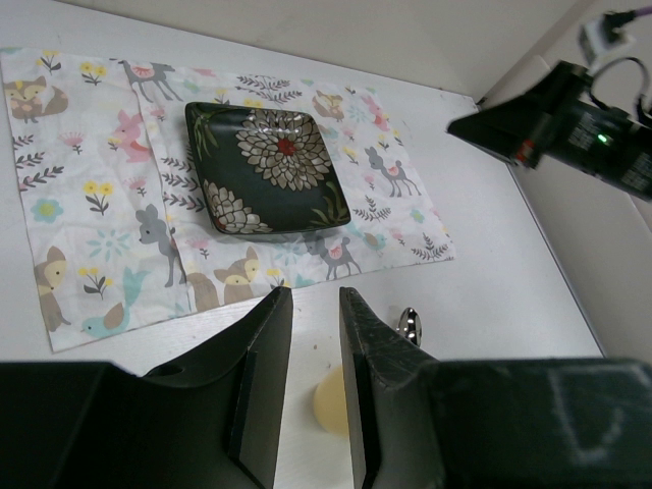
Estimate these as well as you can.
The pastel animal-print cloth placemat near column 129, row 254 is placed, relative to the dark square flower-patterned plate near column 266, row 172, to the left in this shot.
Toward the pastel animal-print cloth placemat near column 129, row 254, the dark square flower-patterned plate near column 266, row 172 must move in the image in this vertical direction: down.
